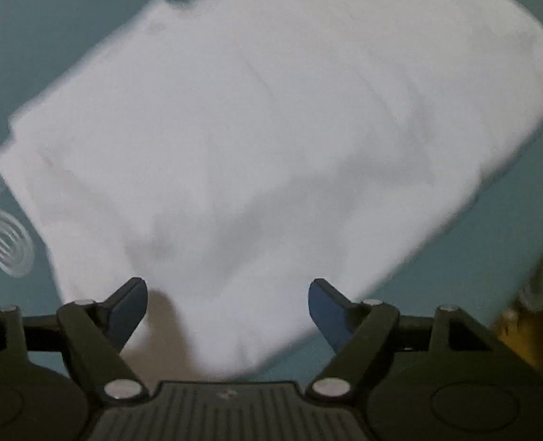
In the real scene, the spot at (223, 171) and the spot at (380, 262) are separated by ten centimetres, point to point.
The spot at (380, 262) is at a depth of eighteen centimetres.
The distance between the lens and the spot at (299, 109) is twenty-two centimetres.
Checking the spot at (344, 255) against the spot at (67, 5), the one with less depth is the spot at (344, 255).
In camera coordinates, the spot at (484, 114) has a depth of twenty-one centimetres.
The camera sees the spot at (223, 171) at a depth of twenty centimetres.
